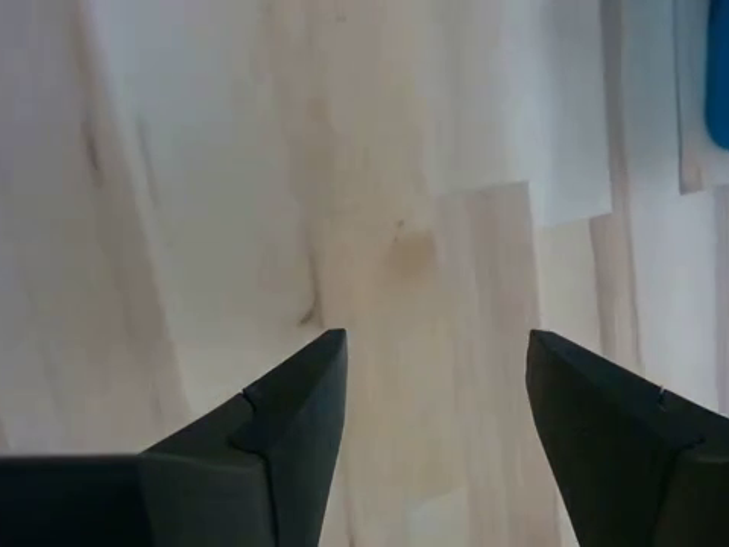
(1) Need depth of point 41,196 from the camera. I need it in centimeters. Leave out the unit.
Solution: 13.4
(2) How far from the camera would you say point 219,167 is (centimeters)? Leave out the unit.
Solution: 14.8
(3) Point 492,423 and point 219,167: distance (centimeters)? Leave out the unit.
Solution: 14.0
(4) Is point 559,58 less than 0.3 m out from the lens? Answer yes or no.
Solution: Yes.
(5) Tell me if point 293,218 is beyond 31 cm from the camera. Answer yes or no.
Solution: No.
